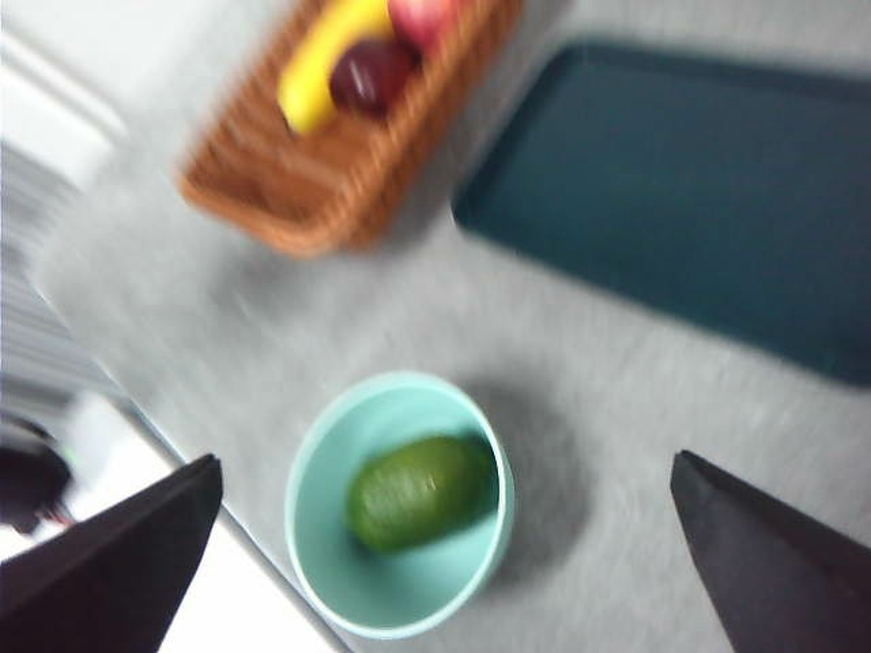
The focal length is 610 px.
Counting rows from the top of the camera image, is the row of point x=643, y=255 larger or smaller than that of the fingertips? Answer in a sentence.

The row number is smaller for point x=643, y=255.

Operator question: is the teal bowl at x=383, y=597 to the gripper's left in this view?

Yes

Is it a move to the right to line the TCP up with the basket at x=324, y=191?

No

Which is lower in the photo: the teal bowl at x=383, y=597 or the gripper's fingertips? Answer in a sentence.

In the photo, the teal bowl at x=383, y=597 appears lower than the gripper's fingertips.

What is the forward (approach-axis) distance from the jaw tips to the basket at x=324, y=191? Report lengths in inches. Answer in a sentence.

Counting only the direction the gripper points, the basket at x=324, y=191 is ahead of the jaw tips by 14.4 inches.

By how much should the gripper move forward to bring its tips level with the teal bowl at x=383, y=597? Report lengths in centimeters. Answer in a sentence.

The teal bowl at x=383, y=597 lies ahead of the gripper tips, along the gripper axis, by 12.3 centimeters.

